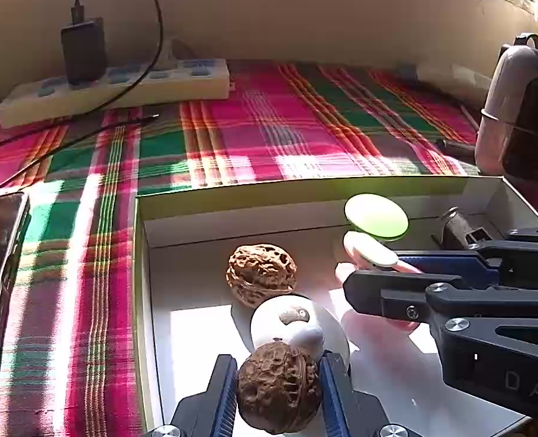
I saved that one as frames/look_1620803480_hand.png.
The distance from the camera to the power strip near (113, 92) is 13.0 in.
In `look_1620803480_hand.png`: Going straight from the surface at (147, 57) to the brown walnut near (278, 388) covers 18.3 in.
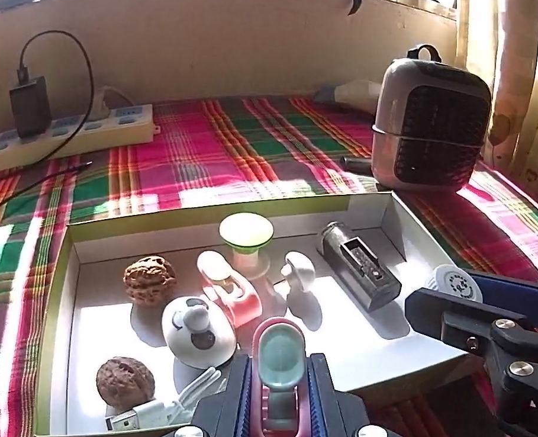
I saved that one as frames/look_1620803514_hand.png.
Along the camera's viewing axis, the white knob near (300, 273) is 8.5 in out.
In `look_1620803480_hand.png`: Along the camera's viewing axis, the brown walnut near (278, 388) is 3.9 in out.
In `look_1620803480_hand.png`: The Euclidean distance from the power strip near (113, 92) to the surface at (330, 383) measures 13.4 in.
